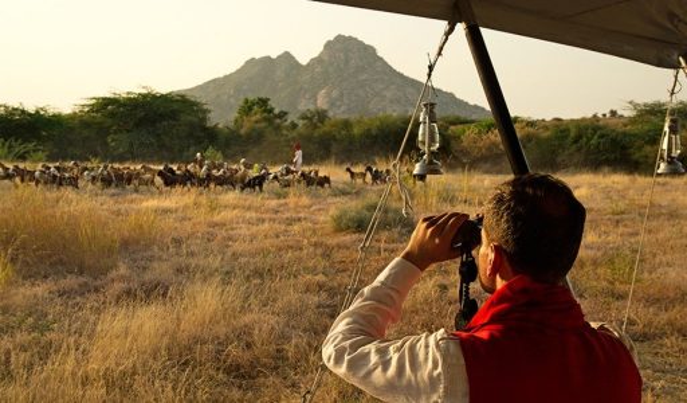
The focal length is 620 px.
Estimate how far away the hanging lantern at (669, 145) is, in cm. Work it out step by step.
Edge pixels: (669, 115), (672, 174)
Physical size ~ 37.6 cm
Apparent size = sqrt((672 - 669)**2 + (174 - 115)**2) = 59 px
Distance = focal length * physical size / apparent size = 620 * 37.6 / 59 = 395.1 cm
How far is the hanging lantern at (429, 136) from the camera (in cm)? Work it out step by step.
Edge pixels: (422, 103), (427, 176)
Physical size ~ 35.1 cm
Apparent size = sqrt((427 - 422)**2 + (176 - 103)**2) = 73 px
Distance = focal length * physical size / apparent size = 620 * 35.1 / 73 = 298.1 cm
